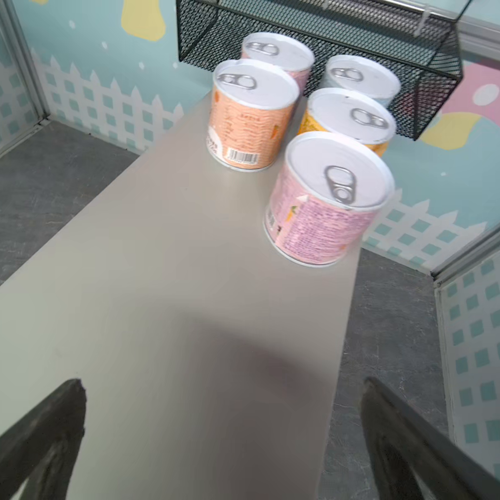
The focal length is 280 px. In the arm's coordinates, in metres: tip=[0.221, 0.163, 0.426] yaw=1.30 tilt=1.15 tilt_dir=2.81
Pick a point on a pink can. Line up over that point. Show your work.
Pink can: pixel (335, 184)
Going straight down, the gripper lands at: (201, 428)
Gap right in the image ≈ 0.077 m
Gap up in the image ≈ 0.120 m
Image right, in the arm's axes = (cos(yaw), sin(yaw)) = (cos(1.30), sin(1.30)) = (0.267, 0.964)
Image up, in the arm's axes = (-sin(yaw), cos(yaw)) = (-0.964, 0.267)
Move = gap right × image right + gap up × image up = 0.077 × (0.267, 0.964) + 0.120 × (-0.964, 0.267) = (-0.095, 0.106) m
New position = tip + move = (0.221, 0.163) + (-0.095, 0.106) = (0.126, 0.269) m
Length of the move = √((-0.095)² + 0.106²) = 0.142 m
Lined up already (within 0.02 m)? 0.142 ≥ 0.02, so no
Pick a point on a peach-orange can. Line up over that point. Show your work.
Peach-orange can: pixel (255, 92)
Going straight down, the gripper lands at: (201, 428)
Gap right in the image ≈ 0.029 m
Gap up in the image ≈ 0.216 m
Image right, in the arm's axes = (cos(yaw), sin(yaw)) = (cos(1.30), sin(1.30)) = (0.267, 0.964)
Image up, in the arm's axes = (-sin(yaw), cos(yaw)) = (-0.964, 0.267)
Move = gap right × image right + gap up × image up = 0.029 × (0.267, 0.964) + 0.216 × (-0.964, 0.267) = (-0.200, 0.086) m
New position = tip + move = (0.221, 0.163) + (-0.200, 0.086) = (0.021, 0.249) m
Length of the move = √((-0.200)² + 0.086²) = 0.218 m
Lined up already (within 0.02 m)? 0.218 ≥ 0.02, so no
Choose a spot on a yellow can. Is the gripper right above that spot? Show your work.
Yellow can: pixel (341, 111)
Going straight down, the gripper lands at: (201, 428)
Gap right in the image ≈ 0.105 m
Gap up in the image ≈ 0.206 m
Image right, in the arm's axes = (cos(yaw), sin(yaw)) = (cos(1.30), sin(1.30)) = (0.267, 0.964)
Image up, in the arm's axes = (-sin(yaw), cos(yaw)) = (-0.964, 0.267)
Move = gap right × image right + gap up × image up = 0.105 × (0.267, 0.964) + 0.206 × (-0.964, 0.267) = (-0.171, 0.156) m
New position = tip + move = (0.221, 0.163) + (-0.171, 0.156) = (0.050, 0.319) m
Length of the move = √((-0.171)² + 0.156²) = 0.231 m
Lined up (within 0.02 m)? 0.231 ≥ 0.02, so no
